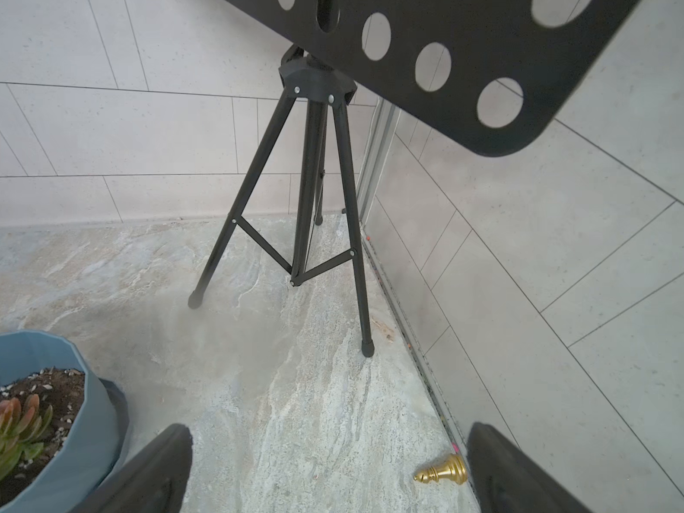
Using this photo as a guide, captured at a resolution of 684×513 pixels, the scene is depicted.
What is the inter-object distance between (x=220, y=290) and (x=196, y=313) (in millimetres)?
49

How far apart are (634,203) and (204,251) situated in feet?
1.722

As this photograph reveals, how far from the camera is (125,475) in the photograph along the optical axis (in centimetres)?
6.5

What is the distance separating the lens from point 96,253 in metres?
0.444

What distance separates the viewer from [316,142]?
31.1cm

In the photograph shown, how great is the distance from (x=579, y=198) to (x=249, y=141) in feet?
1.470

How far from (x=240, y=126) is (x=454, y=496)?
557mm

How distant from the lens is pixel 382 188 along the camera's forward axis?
0.569 m

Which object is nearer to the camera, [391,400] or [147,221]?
[391,400]

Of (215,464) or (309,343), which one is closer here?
(215,464)

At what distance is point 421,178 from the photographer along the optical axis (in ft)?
1.511

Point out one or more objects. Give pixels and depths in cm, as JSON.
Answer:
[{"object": "blue pot", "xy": [97, 401], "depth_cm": 23.3}]

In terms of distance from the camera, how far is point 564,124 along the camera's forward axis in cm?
27.7

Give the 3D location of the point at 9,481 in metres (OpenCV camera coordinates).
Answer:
(-0.267, 0.168, 0.209)

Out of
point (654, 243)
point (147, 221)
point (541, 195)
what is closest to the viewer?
point (654, 243)

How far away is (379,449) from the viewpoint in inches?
13.48

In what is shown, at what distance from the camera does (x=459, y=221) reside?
1.306 feet

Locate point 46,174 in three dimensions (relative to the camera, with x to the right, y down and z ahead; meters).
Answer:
(-0.447, -0.115, 0.421)
